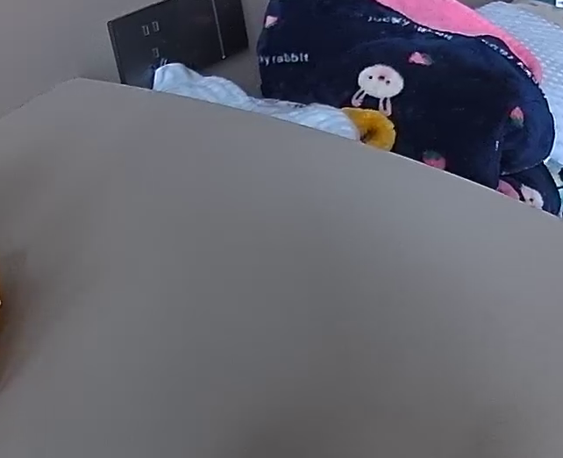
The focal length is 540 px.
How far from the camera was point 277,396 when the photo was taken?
0.18m

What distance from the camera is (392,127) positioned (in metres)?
0.44

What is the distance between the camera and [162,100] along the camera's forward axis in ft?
1.25

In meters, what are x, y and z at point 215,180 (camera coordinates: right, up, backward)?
(-0.035, 0.026, -0.286)

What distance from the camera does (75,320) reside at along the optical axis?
21.2cm

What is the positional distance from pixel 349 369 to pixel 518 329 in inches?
2.81

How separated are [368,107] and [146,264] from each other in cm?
29.9

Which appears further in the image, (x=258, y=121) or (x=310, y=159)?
(x=258, y=121)

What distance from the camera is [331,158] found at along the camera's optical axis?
29.7cm

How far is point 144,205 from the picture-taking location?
27.3cm

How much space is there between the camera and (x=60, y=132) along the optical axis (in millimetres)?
359

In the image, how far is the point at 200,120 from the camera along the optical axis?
346mm

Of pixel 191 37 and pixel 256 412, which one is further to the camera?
pixel 191 37

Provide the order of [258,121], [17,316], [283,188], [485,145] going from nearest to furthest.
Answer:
[17,316]
[283,188]
[258,121]
[485,145]

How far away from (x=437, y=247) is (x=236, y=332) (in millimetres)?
97

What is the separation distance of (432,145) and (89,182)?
0.898 feet

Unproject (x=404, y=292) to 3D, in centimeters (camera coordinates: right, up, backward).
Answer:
(5.0, -2.5, -21.3)

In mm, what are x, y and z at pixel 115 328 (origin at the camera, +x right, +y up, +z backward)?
(-67, -38, -206)

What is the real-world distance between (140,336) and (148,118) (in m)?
0.20

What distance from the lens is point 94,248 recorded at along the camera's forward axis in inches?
9.81

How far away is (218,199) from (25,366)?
0.410 ft

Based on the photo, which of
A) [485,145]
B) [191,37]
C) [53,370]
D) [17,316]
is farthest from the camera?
[191,37]

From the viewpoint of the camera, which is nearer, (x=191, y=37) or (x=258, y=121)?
(x=258, y=121)
